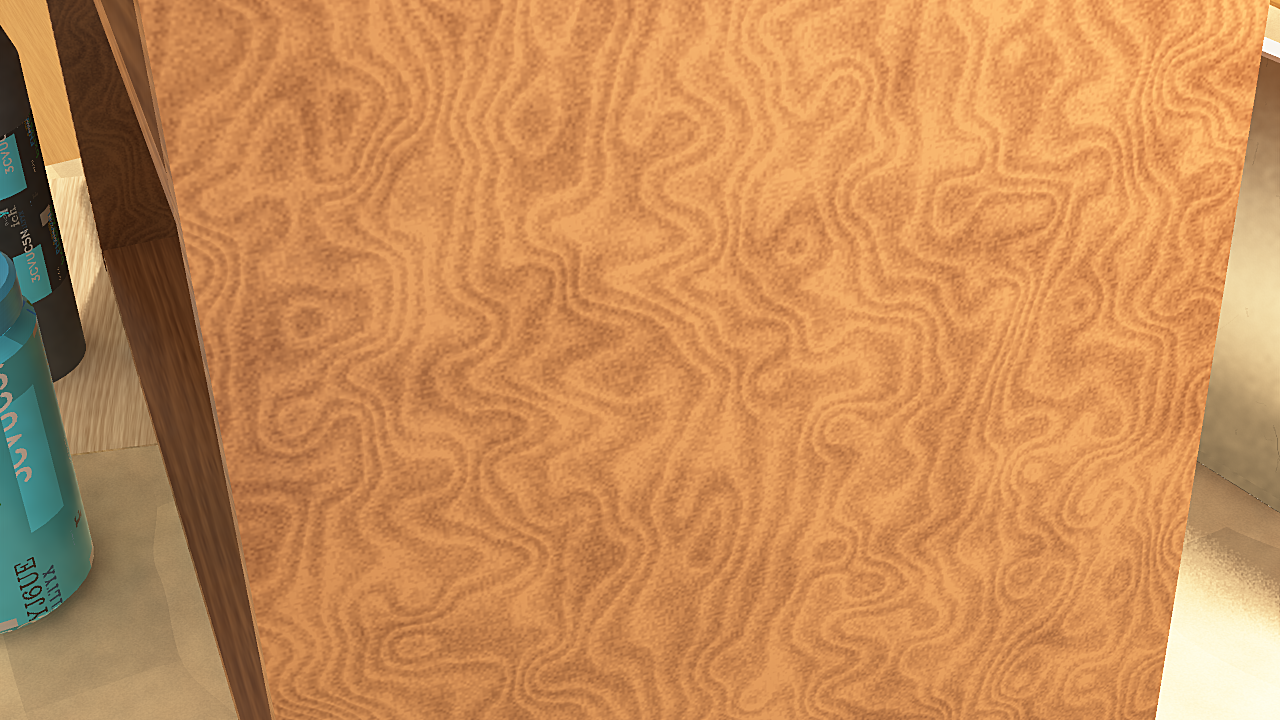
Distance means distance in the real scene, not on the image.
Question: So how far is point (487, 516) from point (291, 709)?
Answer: About 63 millimeters, straight-line.

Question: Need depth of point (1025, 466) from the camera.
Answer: Roughly 469 millimeters.

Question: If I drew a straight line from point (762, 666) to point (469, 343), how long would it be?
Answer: Straight line: 132 millimeters.

